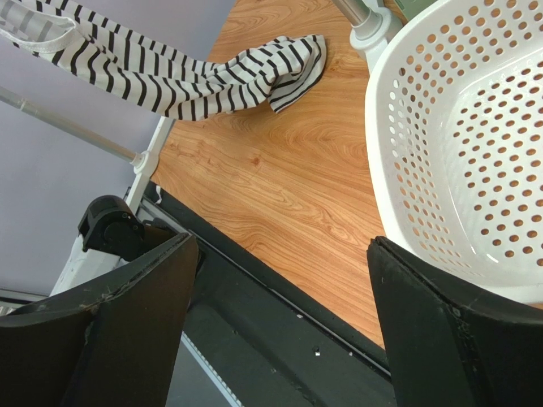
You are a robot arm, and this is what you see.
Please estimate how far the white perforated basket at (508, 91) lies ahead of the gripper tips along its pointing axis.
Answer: 0.19 m.
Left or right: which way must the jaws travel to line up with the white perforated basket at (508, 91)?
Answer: Right.
